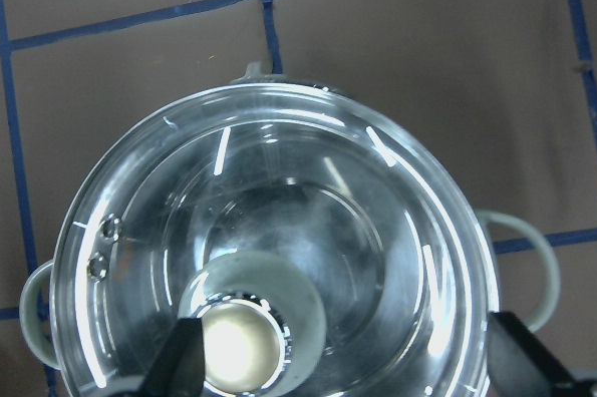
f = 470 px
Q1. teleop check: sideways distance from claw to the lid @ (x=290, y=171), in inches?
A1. For the lid @ (x=290, y=171): 0.9 in left.

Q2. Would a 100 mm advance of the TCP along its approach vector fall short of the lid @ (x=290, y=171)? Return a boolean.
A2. True

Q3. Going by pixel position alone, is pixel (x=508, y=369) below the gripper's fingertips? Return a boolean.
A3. True.

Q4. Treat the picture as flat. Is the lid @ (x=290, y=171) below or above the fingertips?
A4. In the picture, the lid @ (x=290, y=171) is above the fingertips.

